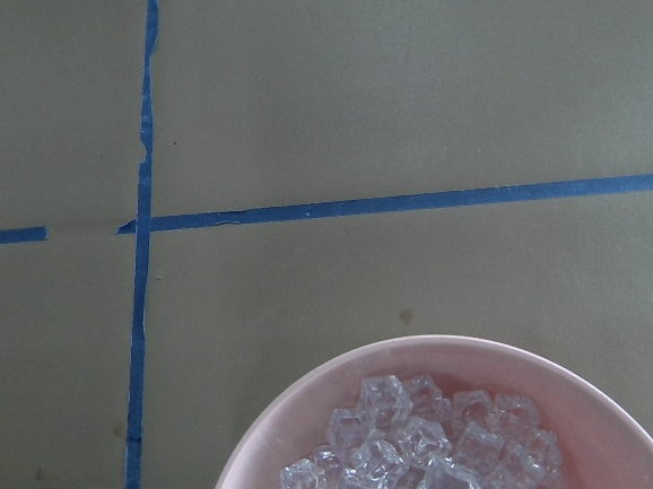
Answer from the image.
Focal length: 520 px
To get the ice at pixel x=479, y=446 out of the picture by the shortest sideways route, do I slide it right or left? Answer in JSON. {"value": "right"}
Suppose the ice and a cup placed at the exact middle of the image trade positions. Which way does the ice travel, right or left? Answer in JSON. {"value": "left"}
